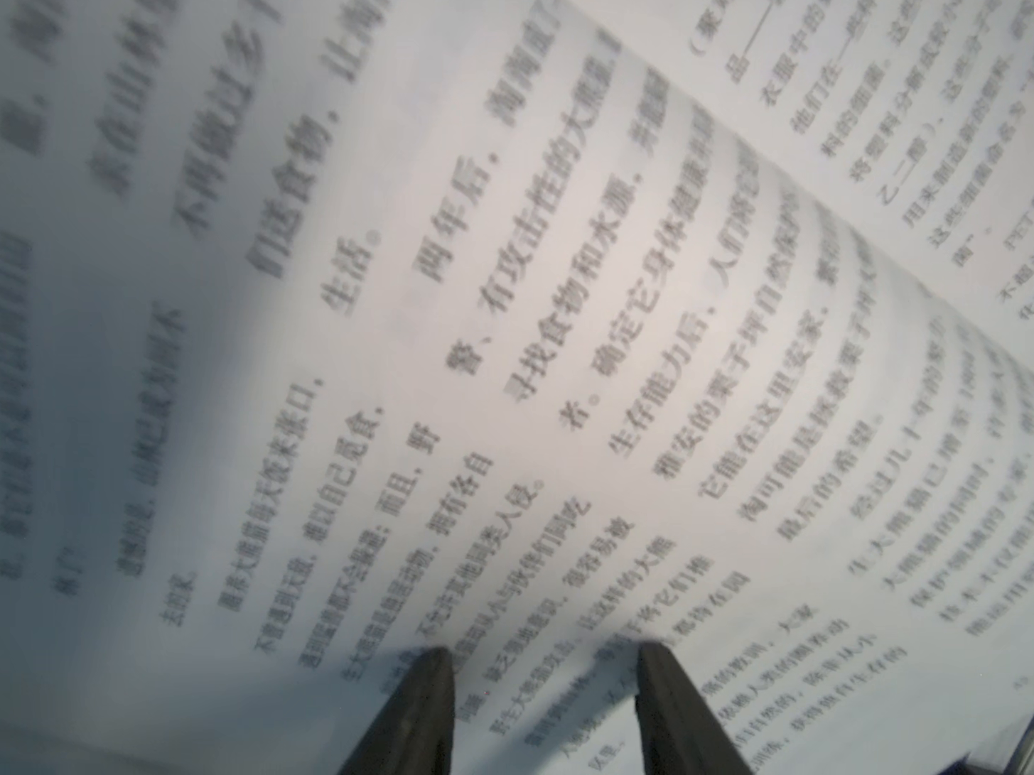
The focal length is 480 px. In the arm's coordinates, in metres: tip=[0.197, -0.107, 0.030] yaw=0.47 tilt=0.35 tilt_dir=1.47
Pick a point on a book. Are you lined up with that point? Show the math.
Book: pixel (524, 297)
Going straight down, the gripper lands at: (550, 632)
Gap right in the picture ≈ -0.006 m
Gap up in the picture ≈ 0.063 m
Picture right, in the arm's axes = (cos(yaw), sin(yaw)) = (cos(0.47), sin(0.47)) = (0.892, 0.453)
Picture up, in the arm's axes = (-sin(yaw), cos(yaw)) = (-0.453, 0.892)
Move = gap right · picture right + gap up · picture up = -0.006 · (0.892, 0.453) + 0.063 · (-0.453, 0.892) = (-0.034, 0.053) m
Target = tip + move = (0.197, -0.107) + (-0.034, 0.053) = (0.163, -0.054) m
Length of the move = √((-0.034)² + 0.053²) = 0.063 m
Lined up (within 0.02 m)? 0.063 ≥ 0.02, so no
